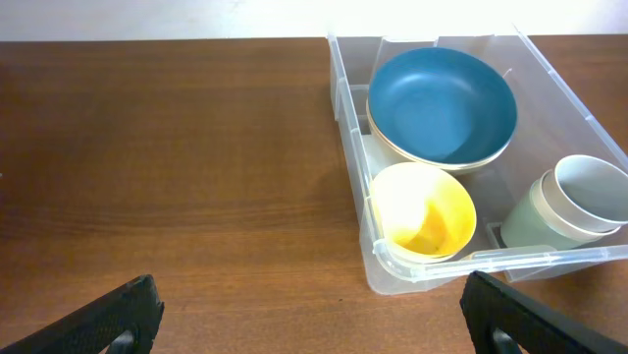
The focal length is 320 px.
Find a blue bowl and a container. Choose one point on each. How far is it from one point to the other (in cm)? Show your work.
Blue bowl: pixel (442, 98), depth ≈ 49.8 cm
Container: pixel (559, 132), depth ≈ 39.0 cm
Offset in the image plane ≈ 12.4 cm
Depth offset = 49.8 - 39.0 = 10.8 cm
Straight-line distance = sqrt(offset in the image plane^2 + depth offset^2) = sqrt(12.4^2 + 10.8^2) = 16.4 cm
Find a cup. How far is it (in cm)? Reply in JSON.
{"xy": [585, 185], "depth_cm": 33.2}
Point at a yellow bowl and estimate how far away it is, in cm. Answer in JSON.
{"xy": [424, 206], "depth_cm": 40.7}
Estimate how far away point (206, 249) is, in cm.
39.3
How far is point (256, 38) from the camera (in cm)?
64.2
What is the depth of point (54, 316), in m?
0.34
